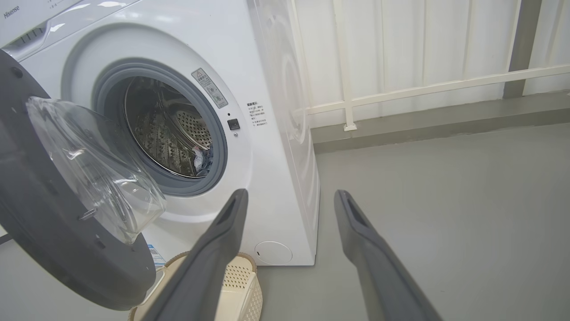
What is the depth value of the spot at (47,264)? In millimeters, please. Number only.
220
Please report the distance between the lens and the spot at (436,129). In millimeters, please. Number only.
1106
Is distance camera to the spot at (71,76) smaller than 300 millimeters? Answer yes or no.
no
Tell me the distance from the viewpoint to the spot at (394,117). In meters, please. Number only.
1.310
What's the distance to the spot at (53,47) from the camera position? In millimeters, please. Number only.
416
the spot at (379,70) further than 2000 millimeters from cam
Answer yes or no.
no
